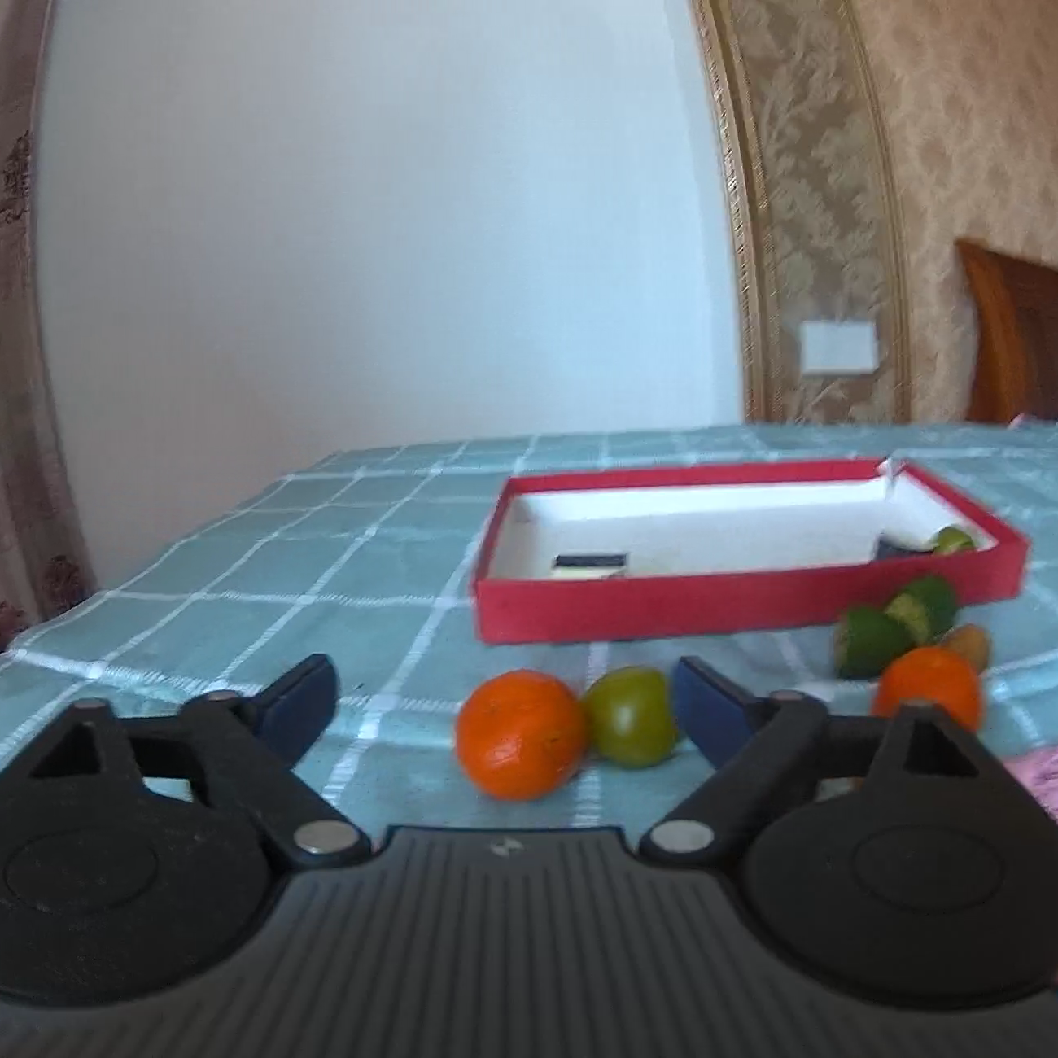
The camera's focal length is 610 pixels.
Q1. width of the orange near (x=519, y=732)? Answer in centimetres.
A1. approximately 4.2 cm

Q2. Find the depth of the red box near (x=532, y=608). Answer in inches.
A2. approximately 10.8 in

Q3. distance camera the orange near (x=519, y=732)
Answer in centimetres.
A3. approximately 17.7 cm

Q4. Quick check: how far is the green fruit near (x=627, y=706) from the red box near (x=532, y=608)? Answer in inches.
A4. approximately 3.7 in

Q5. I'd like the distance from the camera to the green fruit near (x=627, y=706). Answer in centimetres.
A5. approximately 18.8 cm

